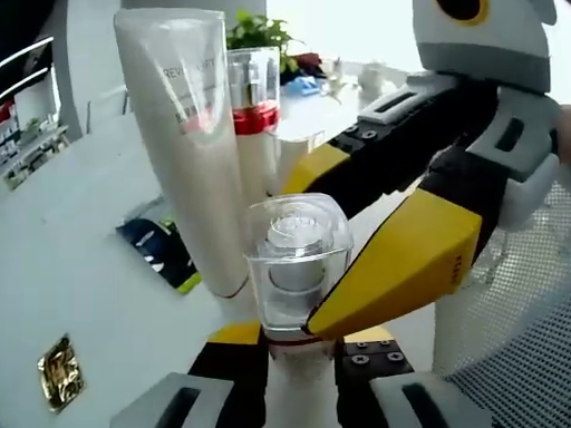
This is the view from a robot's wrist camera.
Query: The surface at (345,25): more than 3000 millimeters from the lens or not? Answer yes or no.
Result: no
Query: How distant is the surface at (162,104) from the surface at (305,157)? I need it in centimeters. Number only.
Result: 5.8
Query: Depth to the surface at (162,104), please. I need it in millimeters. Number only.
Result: 65
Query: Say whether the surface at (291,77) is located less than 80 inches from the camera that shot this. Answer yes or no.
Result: yes
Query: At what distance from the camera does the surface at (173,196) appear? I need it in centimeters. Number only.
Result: 8.8
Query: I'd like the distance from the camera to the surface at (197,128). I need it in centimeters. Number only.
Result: 8.2
